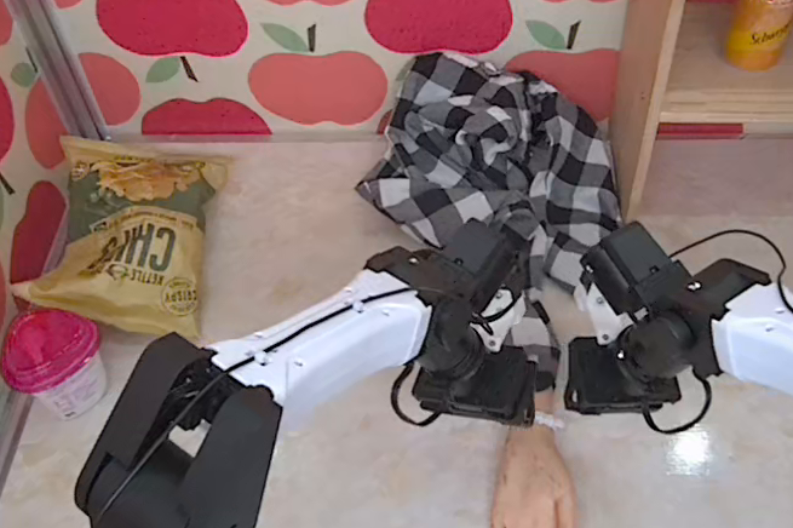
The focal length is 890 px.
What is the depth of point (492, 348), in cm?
83.9
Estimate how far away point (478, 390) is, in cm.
81.2
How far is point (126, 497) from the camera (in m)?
0.509
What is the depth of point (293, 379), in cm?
53.9
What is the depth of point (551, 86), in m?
1.164
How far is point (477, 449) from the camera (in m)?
0.947
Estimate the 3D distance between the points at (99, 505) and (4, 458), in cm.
53.8
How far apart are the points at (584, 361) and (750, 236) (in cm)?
18.6
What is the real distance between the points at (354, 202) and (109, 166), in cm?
30.2
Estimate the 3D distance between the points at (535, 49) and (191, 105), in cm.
48.3
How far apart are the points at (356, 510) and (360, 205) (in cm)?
39.6
